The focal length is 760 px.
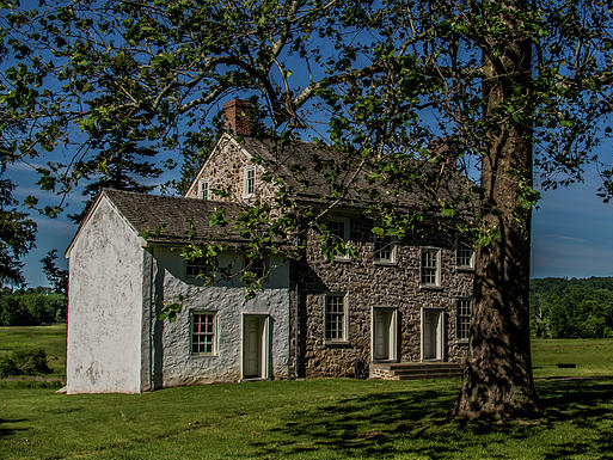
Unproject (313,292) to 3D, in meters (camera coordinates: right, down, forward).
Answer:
(0.28, 2.31, 28.33)

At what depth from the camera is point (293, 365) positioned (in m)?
27.5

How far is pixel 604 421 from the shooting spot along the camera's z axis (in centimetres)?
1251

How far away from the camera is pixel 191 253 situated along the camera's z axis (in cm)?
960

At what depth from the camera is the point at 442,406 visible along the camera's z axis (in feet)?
49.6

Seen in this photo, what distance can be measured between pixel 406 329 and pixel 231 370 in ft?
25.5

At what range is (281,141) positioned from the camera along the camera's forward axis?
9.61 metres

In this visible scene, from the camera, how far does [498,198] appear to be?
12.6m

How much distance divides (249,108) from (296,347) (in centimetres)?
1811

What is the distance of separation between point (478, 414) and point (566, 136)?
5104mm

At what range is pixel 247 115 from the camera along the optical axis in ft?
35.3

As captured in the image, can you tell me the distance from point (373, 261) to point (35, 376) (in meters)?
24.1

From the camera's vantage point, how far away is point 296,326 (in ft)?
91.1

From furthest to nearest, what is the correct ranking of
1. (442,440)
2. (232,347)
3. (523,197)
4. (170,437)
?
(232,347), (170,437), (442,440), (523,197)

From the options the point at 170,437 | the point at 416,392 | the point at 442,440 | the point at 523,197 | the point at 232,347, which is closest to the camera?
the point at 523,197

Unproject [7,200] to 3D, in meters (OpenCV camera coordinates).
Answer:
(-10.58, -1.06, 27.81)

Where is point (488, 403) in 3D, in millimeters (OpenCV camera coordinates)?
(3025, 2884, 12518)

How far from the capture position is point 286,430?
45.1ft

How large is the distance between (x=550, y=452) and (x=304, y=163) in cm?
2075

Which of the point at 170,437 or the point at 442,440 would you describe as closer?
the point at 442,440

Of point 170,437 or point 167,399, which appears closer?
point 170,437

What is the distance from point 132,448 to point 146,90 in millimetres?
6009

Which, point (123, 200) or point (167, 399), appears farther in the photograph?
point (123, 200)
